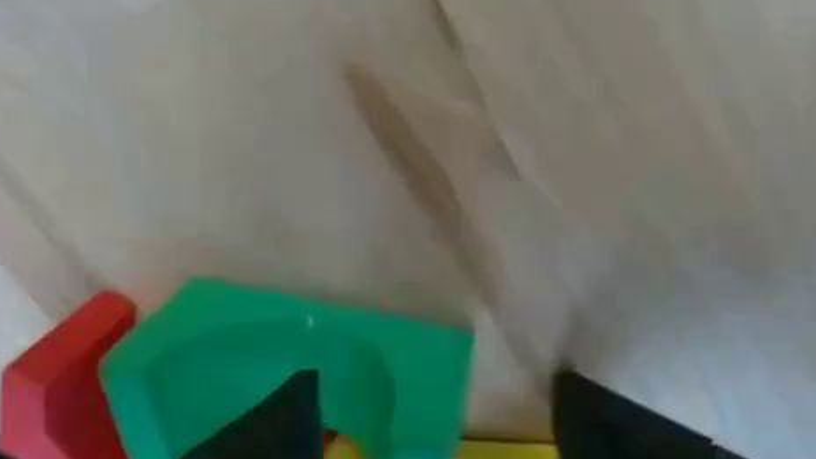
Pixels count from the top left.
Suppose the red block near (69,407) is dragged straight away from the green arch. Which way does it move in the camera's view, left or right? Return JSON.
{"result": "left"}
Is a leftward move in the image the correct choice for getting from the green arch to the red block near (69,407)? Return JSON.
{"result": "yes"}
